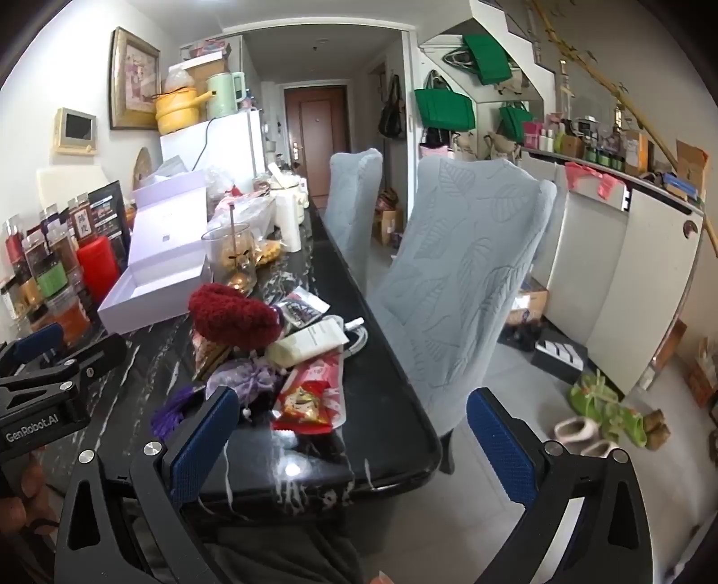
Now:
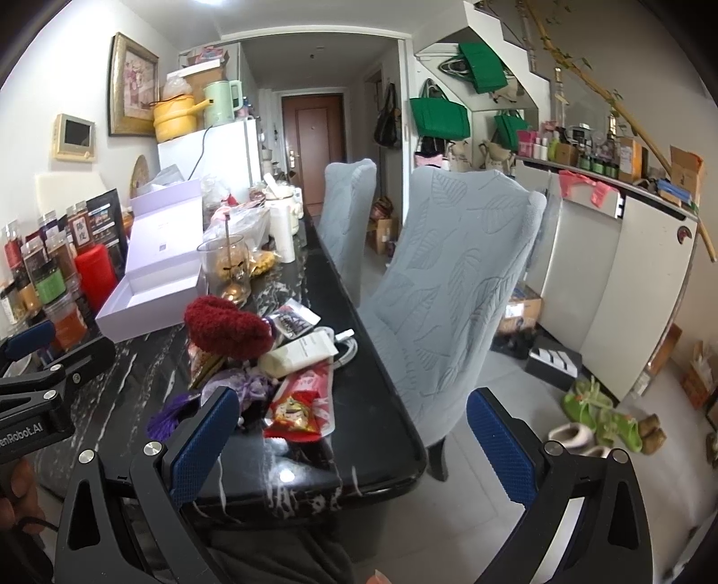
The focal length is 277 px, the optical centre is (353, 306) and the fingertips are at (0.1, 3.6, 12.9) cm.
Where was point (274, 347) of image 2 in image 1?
[281, 336]
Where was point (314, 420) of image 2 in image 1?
[325, 411]
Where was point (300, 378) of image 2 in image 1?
[309, 368]
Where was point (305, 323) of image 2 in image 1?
[314, 311]
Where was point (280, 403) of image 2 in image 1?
[289, 394]
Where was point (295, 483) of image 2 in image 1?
[304, 478]
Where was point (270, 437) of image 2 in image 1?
[278, 430]
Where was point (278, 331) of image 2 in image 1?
[286, 320]
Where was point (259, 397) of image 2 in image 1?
[267, 388]
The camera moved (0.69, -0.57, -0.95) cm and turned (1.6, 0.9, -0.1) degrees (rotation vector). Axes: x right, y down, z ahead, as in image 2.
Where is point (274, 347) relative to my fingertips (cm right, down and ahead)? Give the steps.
Match in image 1: (281, 336)
Lens distortion: small
With the camera's turn undone = (281, 336) rotated by (-1.6, -0.9, 0.1) degrees = (276, 344)
Parallax in y = 344 - 347 = -3 px, too small to triangulate
Depth by eye ≈ 32.4 cm
Right of the camera ≈ -9.6 cm
Down from the camera ≈ 4.9 cm
From the fingertips = (right, down, depth) - fingertips = (-9.6, 4.9, 32.4) - (0.1, 3.6, 12.9) = (-9.7, 1.3, 19.5) cm
Would closing now pinch that exact spot? no
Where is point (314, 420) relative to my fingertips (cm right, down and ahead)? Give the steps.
Match in image 1: (325, 411)
Lens distortion: small
With the camera's turn undone = (325, 411) rotated by (-1.6, -0.9, 0.1) degrees = (320, 420)
Parallax in x = 320 - 314 = 6 px, too small to triangulate
Depth by eye ≈ 23.7 cm
Right of the camera ≈ -3.5 cm
Down from the camera ≈ 10.4 cm
From the fingertips = (right, down, depth) - fingertips = (-3.5, 10.4, 23.7) - (0.1, 3.6, 12.9) = (-3.6, 6.8, 10.8) cm
Would closing now pinch that exact spot? no
